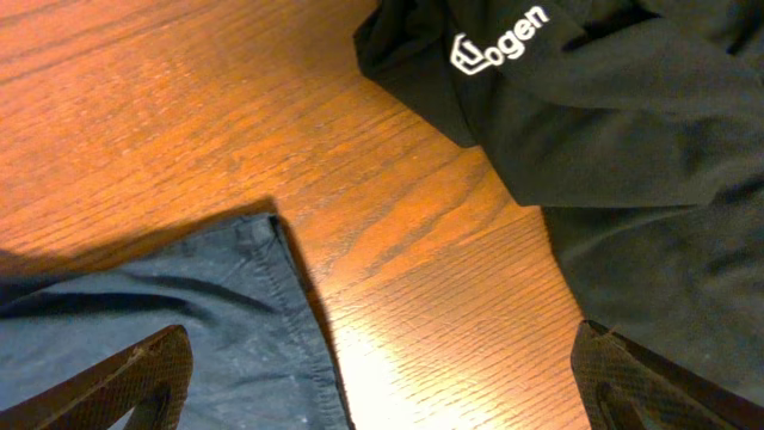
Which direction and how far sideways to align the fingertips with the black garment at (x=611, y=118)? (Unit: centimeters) right: 12.3
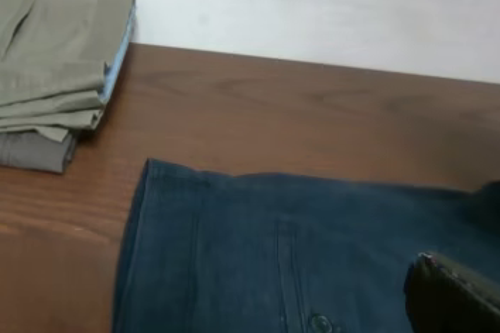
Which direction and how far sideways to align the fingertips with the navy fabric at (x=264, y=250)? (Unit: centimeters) right: 5.2
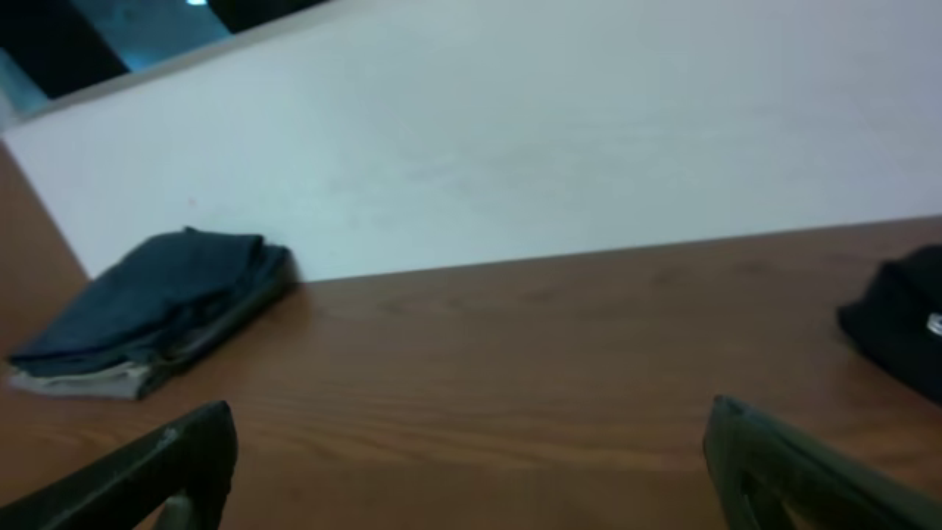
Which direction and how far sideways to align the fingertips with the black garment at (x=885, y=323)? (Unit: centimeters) right: 29.4
